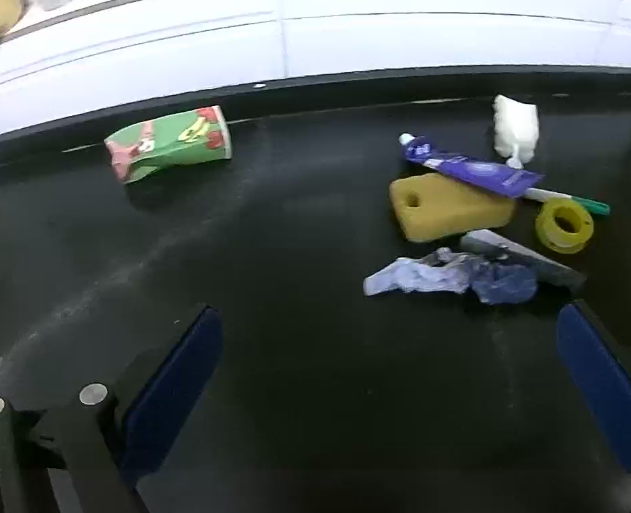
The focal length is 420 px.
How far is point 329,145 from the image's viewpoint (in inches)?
17.40

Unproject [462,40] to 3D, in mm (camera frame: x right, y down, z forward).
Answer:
(171, -257, 424)

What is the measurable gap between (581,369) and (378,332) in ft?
0.772

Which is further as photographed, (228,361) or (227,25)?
(227,25)

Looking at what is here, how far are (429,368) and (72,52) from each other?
19.21 inches

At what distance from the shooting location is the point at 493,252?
347mm

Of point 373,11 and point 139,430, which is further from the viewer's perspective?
point 373,11

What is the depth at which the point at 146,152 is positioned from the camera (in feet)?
1.319

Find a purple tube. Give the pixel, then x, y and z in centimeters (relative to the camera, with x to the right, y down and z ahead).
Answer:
(469, 172), at (13.8, -7.4, 34.9)

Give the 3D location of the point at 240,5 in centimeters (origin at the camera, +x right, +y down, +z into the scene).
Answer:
(-8.7, -25.3, 36.8)

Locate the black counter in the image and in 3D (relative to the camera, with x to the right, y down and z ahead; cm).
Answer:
(318, 359), at (0.0, 7.9, 31.3)

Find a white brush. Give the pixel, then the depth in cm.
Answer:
(516, 130), 39.8 cm

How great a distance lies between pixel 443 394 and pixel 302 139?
30.5 cm

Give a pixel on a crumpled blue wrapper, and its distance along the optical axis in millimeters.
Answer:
(452,278), 317 millimeters

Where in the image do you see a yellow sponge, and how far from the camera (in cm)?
[449,207], 34.1 cm

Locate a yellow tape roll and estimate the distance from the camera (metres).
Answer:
(565, 226), 0.358 metres

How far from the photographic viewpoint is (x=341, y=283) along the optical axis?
13.69 inches

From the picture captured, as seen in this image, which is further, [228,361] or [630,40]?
[630,40]

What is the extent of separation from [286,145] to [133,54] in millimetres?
211

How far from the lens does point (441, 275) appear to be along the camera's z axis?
318 millimetres

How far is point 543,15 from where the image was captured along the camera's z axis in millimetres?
392

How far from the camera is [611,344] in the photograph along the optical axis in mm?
79

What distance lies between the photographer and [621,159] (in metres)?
0.407
